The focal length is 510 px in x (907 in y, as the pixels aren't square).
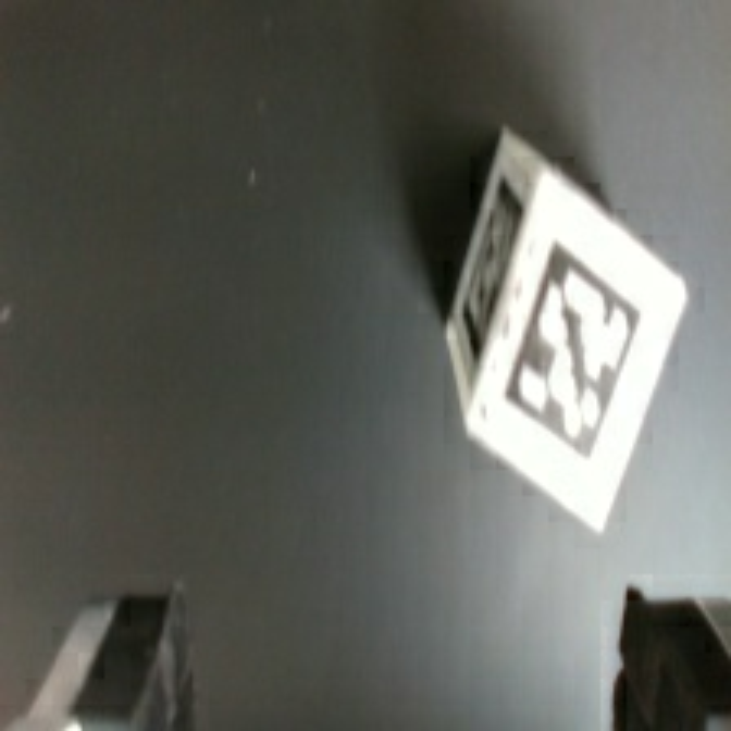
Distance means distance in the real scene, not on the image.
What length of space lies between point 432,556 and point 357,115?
0.233ft

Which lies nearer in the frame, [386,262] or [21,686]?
[386,262]

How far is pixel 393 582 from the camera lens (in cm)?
14.7

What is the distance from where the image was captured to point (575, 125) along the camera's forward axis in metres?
0.121

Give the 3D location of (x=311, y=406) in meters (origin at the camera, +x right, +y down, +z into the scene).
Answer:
(-0.016, 0.007, 0.135)

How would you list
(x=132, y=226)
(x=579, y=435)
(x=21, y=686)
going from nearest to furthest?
(x=579, y=435) < (x=132, y=226) < (x=21, y=686)

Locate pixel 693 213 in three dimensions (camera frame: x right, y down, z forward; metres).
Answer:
(0.078, -0.020, 0.126)

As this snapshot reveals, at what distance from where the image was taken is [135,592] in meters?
0.147

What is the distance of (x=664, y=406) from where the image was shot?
13.6cm

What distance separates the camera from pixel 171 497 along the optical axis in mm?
141

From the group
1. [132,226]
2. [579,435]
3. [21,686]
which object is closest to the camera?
[579,435]

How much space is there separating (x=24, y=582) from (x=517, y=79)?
15.2cm

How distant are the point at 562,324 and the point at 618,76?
43 millimetres

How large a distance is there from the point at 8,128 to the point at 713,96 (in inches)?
6.50

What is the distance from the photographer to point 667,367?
5.27 inches

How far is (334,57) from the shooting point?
4.64 inches

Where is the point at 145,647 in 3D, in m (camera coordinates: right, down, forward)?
(-0.031, 0.022, 0.072)

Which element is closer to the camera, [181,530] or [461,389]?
[461,389]

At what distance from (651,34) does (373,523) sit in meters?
0.095

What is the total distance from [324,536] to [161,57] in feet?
0.260

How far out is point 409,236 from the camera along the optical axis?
0.415ft

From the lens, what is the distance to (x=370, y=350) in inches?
5.21

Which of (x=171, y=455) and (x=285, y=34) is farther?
(x=171, y=455)
